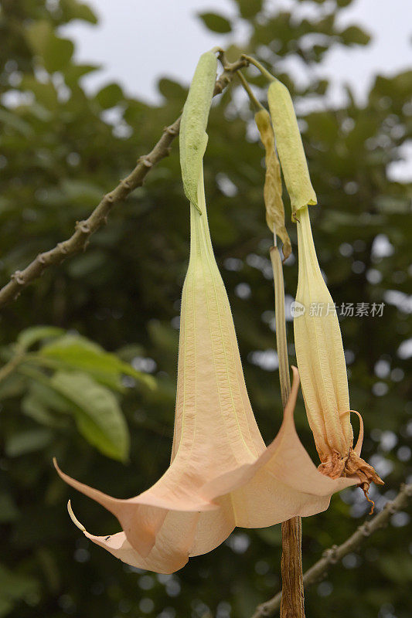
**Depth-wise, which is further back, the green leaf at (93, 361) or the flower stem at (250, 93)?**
The green leaf

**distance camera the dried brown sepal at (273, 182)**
20.3 inches

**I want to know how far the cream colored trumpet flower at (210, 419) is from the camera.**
16.5 inches

